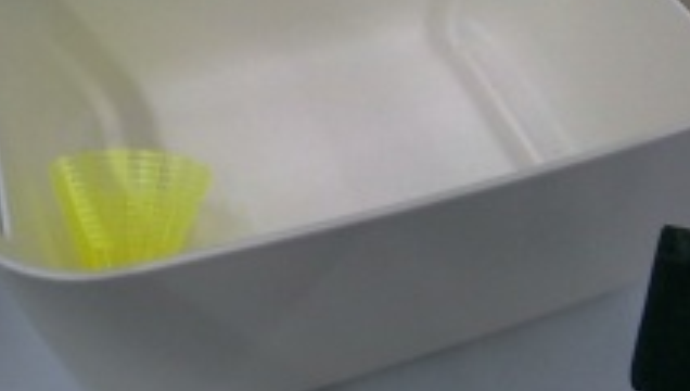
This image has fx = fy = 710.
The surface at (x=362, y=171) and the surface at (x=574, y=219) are 14.5 centimeters apart.
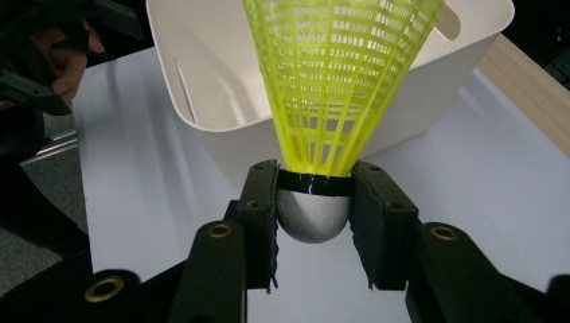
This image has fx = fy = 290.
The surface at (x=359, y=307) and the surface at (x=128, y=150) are 30.9 centimeters apart.
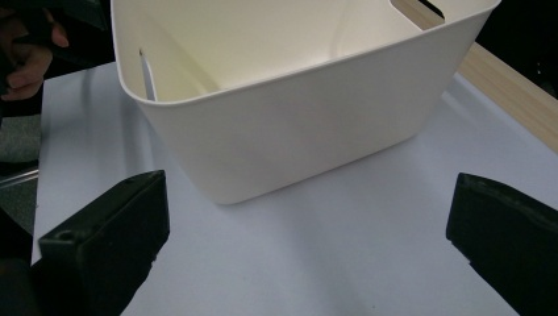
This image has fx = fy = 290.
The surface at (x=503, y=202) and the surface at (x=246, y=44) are 31.8 centimeters apart.
